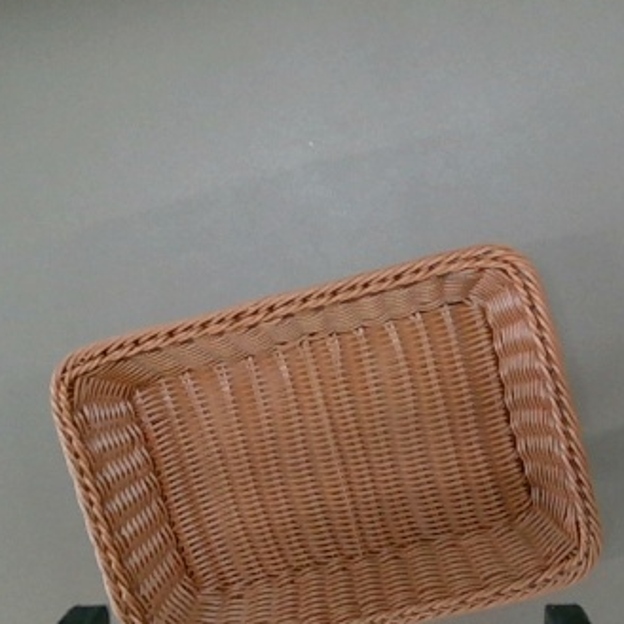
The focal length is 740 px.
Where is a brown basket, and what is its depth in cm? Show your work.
Location: (338, 459)
Opposite edges: (90, 526), (570, 403)
Size in the image = sqrt((570 - 90)^2 + (526 - 403)^2) = 496 px
True size ≈ 34.1 cm
Distance = focal length * true size / size in the image = 740 * 34.1 / 496 = 50.9 cm
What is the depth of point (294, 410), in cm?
55.6
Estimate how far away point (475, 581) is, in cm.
52.2
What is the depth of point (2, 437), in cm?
56.9
